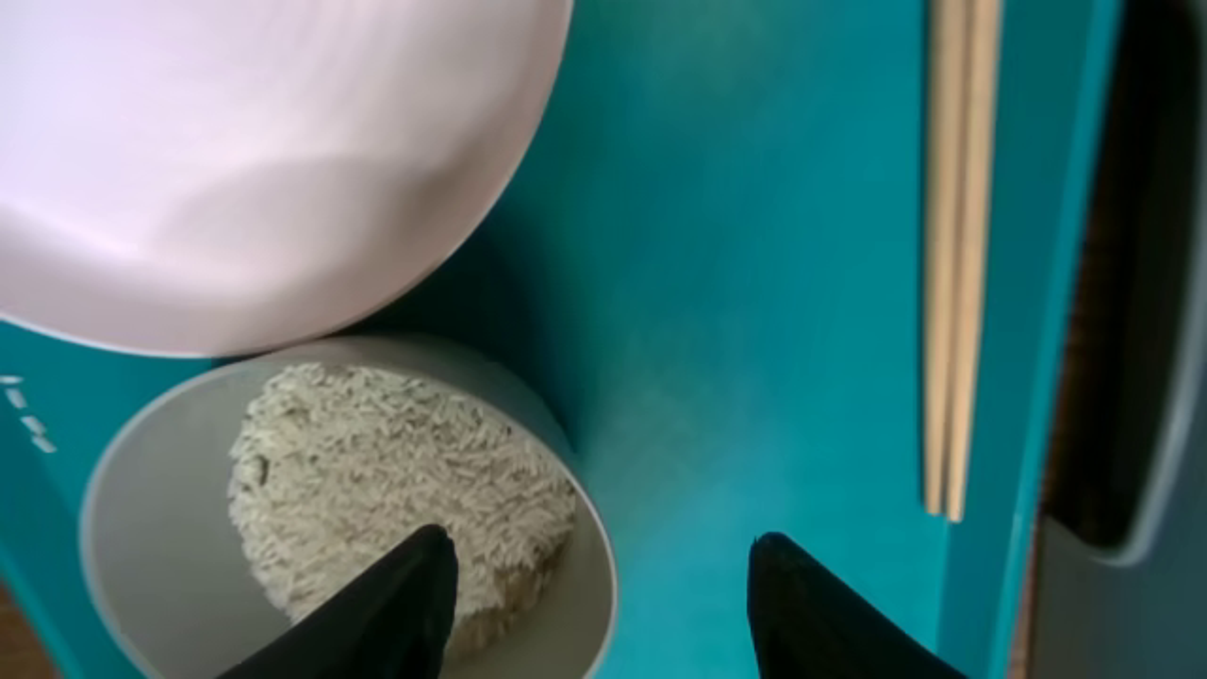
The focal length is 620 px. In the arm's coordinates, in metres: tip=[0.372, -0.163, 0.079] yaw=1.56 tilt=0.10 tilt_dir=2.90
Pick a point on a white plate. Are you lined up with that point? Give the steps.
White plate: pixel (261, 148)
Going straight down, the gripper lands at: (598, 359)
Offset right in the picture ≈ -0.082 m
Offset up in the picture ≈ 0.056 m
Picture right, in the arm's axes = (cos(yaw), sin(yaw)) = (cos(1.56), sin(1.56)) = (0.011, 1.000)
Picture up, in the arm's axes = (-sin(yaw), cos(yaw)) = (-1.000, 0.011)
Move = offset right × picture right + offset up × picture up = -0.082 × (0.011, 1.000) + 0.056 × (-1.000, 0.011) = (-0.057, -0.081) m
Goal = tip + move = (0.372, -0.163) + (-0.057, -0.081) = (0.315, -0.244) m
Length of the move = √((-0.057)² + (-0.081)²) = 0.099 m
Lined up (within 0.02 m)? 0.099 ≥ 0.02, so no
